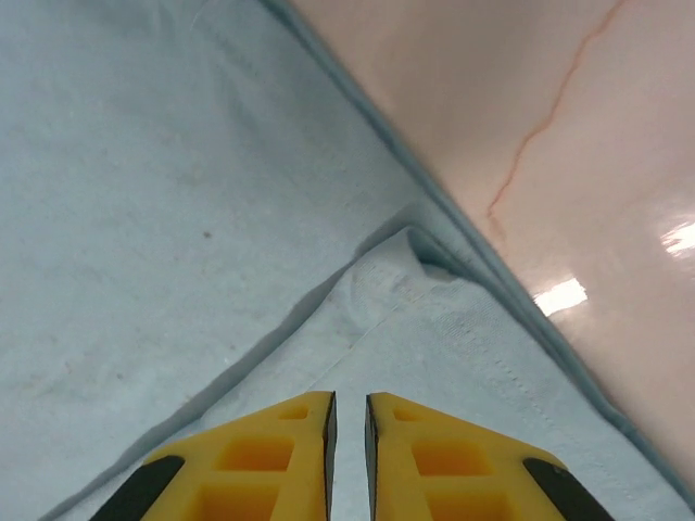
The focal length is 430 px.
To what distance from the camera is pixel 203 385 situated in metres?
0.176

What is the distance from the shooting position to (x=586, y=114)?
10.0 centimetres

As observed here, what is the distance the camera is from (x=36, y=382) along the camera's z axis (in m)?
0.203

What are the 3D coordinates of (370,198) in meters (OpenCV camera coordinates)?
(0.007, -0.018, 0.122)

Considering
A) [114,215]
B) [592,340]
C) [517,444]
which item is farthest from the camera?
[114,215]

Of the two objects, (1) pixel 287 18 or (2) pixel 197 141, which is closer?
(1) pixel 287 18

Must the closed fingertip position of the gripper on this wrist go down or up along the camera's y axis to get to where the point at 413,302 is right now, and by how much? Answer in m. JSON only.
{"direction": "up", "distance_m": 0.021}

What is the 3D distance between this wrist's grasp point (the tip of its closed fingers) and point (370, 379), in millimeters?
59

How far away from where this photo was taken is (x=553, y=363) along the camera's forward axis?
0.131m

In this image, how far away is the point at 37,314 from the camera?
0.181 m

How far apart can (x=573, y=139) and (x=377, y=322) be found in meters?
0.077

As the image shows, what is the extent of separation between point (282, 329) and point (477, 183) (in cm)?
8.2

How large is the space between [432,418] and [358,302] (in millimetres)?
64

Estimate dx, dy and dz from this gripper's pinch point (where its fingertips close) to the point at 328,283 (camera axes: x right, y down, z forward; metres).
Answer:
(-0.007, -0.026, 0.045)

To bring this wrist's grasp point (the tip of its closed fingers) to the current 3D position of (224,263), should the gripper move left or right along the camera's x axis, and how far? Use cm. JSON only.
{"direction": "left", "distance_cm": 4.3}

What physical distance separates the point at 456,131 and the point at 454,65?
0.016 m

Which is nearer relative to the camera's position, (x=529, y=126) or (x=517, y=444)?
(x=517, y=444)

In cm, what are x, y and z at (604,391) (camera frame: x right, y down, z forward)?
(8.1, 4.1, 13.2)

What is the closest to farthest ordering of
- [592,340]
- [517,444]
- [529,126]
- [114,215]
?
[517,444] < [529,126] < [592,340] < [114,215]

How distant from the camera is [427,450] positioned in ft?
0.233

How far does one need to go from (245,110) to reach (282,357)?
0.087 meters

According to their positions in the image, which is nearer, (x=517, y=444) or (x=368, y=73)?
(x=517, y=444)

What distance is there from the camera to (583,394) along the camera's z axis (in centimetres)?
13.4

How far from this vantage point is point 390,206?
122mm

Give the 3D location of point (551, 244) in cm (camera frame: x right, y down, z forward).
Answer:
(5.6, -0.4, 11.6)

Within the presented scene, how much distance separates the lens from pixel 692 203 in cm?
10.3

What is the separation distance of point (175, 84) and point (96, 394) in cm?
15.1
